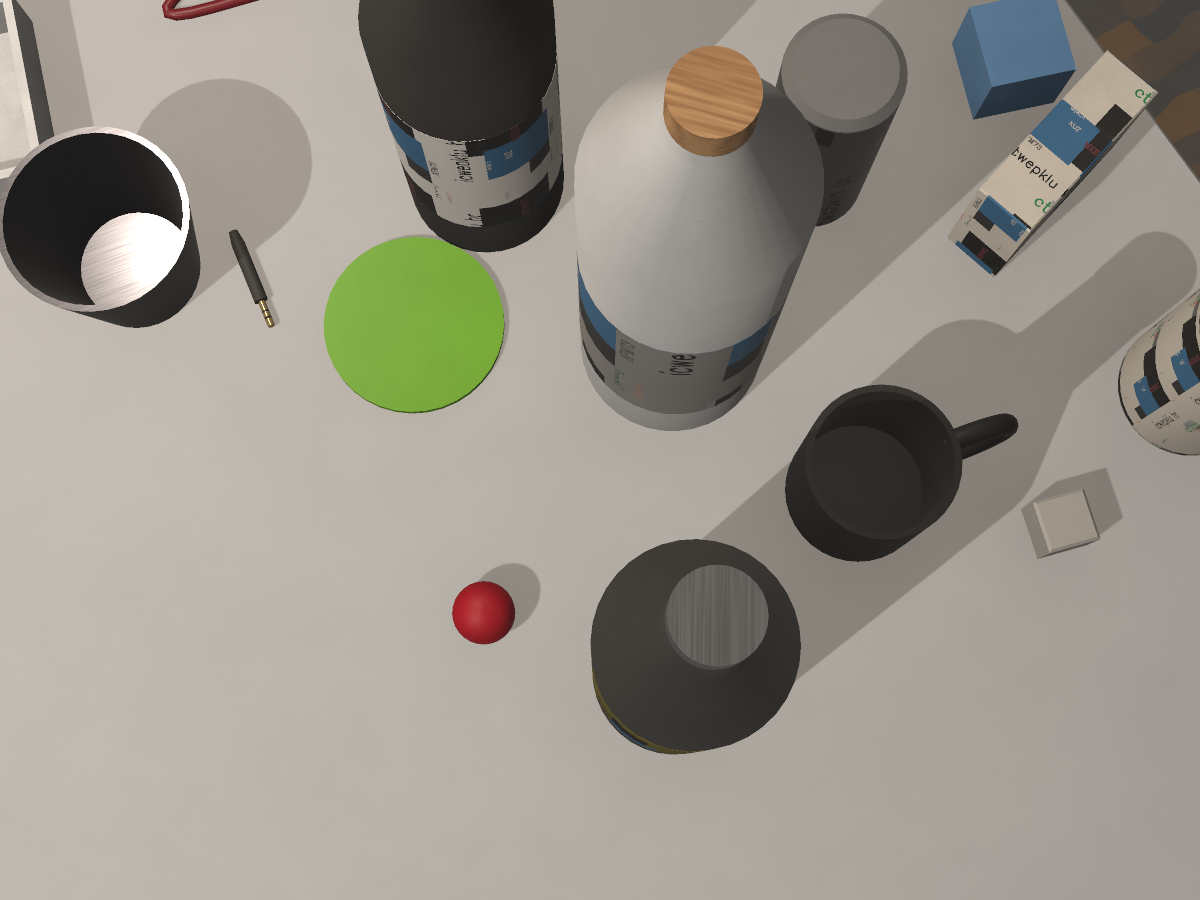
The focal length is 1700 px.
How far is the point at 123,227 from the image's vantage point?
0.832 m

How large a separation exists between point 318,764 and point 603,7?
0.398 metres

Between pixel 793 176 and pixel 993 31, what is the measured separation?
28.9 centimetres

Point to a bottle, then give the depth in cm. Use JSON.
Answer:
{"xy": [689, 235], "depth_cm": 56.5}

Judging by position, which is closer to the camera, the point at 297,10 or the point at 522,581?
the point at 522,581

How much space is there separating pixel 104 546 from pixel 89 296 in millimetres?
122

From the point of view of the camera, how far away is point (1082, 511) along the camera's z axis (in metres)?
0.785

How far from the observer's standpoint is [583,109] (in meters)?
0.848

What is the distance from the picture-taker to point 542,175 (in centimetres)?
76.7

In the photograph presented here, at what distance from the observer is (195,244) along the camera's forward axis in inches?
31.33

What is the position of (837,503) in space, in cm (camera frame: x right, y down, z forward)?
(11.3, 2.5, 80.7)

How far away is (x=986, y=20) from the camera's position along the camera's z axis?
81.2 centimetres

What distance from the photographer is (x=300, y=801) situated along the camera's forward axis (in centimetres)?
78.5

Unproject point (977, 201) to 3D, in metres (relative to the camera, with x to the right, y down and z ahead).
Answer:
(0.172, -0.113, 0.776)

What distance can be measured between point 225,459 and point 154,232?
11.9 cm

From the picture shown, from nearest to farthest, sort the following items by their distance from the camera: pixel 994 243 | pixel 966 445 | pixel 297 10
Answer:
pixel 966 445 → pixel 994 243 → pixel 297 10

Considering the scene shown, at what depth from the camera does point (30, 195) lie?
2.540 feet

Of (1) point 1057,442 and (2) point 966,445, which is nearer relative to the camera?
(2) point 966,445
